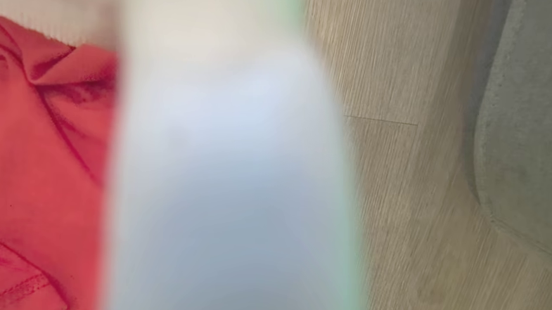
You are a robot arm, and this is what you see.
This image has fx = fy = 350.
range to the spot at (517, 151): 0.236 m.
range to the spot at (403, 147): 0.395 m.
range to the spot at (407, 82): 0.388 m.
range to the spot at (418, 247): 0.414 m.
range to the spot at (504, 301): 0.433 m.
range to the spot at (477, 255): 0.420 m.
